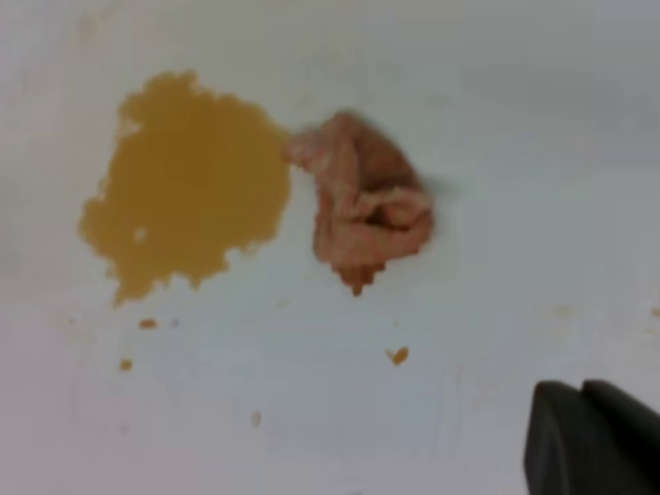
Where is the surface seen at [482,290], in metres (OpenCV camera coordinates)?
(0.094, 0.028, 0.310)

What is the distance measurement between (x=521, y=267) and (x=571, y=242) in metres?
0.033

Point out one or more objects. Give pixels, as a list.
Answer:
- wrinkled pinkish-orange cloth rag (367, 201)

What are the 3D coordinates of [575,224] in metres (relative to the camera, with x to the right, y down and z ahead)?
(0.149, -0.012, 0.306)

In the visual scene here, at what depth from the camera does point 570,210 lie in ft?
1.005

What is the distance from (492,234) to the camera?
31.1 centimetres

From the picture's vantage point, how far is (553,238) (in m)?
0.307

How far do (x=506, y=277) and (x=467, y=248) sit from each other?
2.9cm

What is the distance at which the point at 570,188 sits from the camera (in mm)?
307

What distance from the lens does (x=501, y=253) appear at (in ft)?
1.016

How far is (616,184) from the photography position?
30.4 centimetres

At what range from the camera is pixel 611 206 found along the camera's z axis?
0.997 feet

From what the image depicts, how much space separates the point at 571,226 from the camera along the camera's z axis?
1.003 feet
